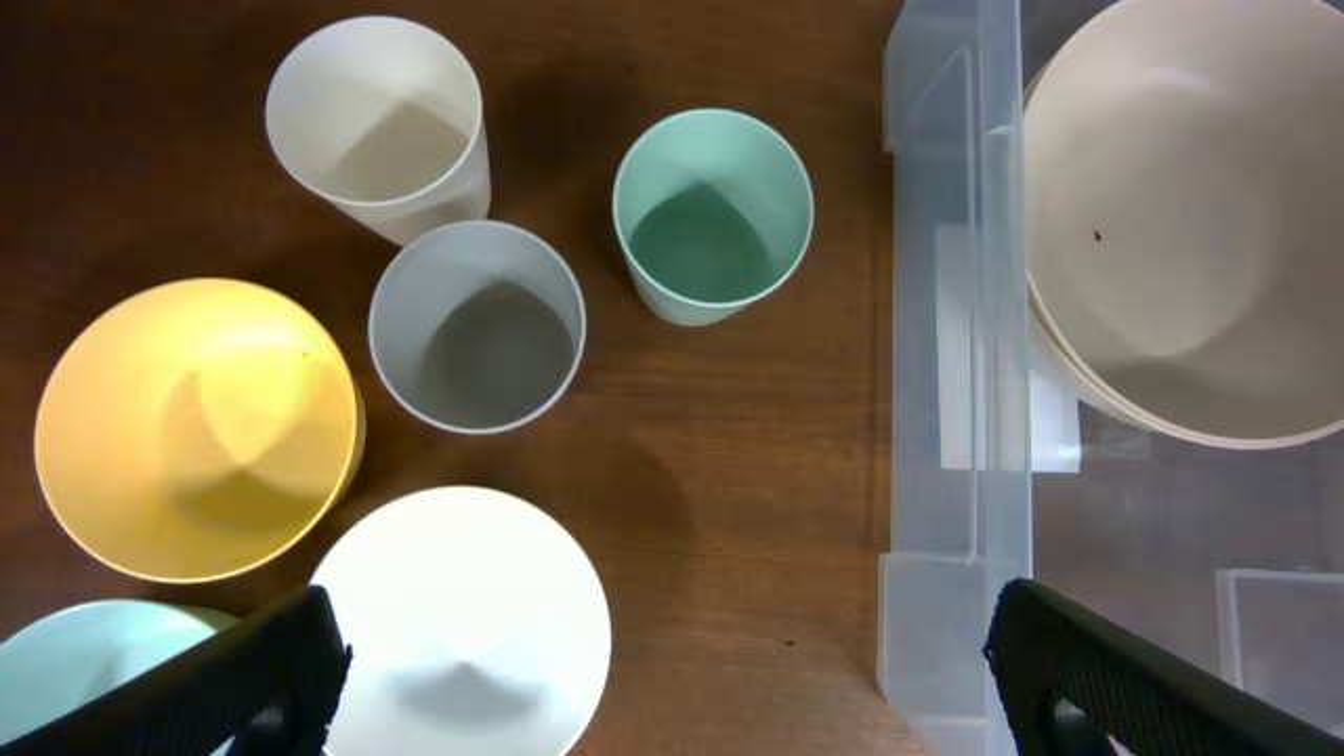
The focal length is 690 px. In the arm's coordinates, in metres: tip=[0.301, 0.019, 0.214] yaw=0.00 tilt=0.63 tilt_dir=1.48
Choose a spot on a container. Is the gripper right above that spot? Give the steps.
Container: pixel (1183, 536)
Spot straight below the gripper: (638, 535)
Error right in the image ≈ 0.271 m
Error up in the image ≈ 0.001 m
Image right, in the arm's axes = (cos(yaw), sin(yaw)) = (cos(0.00), sin(0.00)) = (1.000, 0.000)
Image up, in the arm's axes = (-sin(yaw), cos(yaw)) = (0.000, 1.000)
Move = error right × image right + error up × image up = 0.271 × (1.000, 0.000) + 0.001 × (0.000, 1.000) = (0.271, 0.001) m
Target = tip + move = (0.301, 0.019) + (0.271, 0.001) = (0.572, 0.020) m
Length of the move = √(0.271² + 0.001²) = 0.271 m
Lined up (within 0.02 m)? 0.271 ≥ 0.02, so no
